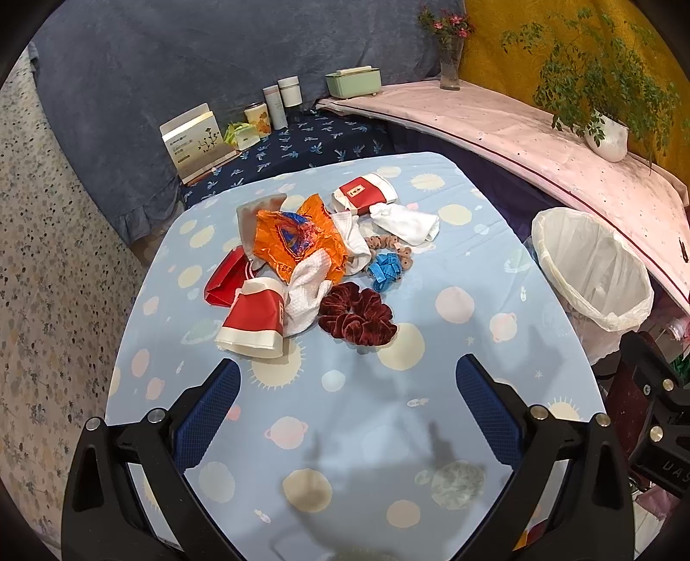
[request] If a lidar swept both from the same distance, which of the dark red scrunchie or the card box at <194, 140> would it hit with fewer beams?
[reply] the dark red scrunchie
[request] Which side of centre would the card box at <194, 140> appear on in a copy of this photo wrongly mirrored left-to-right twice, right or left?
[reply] left
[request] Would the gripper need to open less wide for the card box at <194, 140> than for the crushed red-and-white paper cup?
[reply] no
